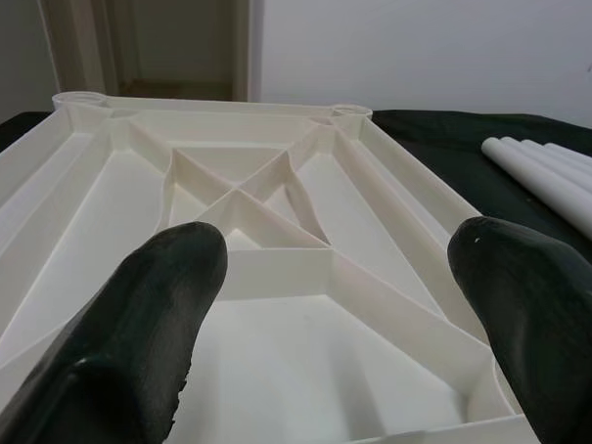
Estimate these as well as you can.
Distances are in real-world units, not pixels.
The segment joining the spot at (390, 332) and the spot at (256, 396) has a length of 8.0 centimeters.
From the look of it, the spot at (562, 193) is 38.2 centimeters from the camera.
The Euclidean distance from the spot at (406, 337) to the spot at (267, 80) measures 47.6 centimeters.
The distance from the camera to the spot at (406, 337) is 20.4 centimeters.
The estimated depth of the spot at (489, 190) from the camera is 42.6 centimeters.
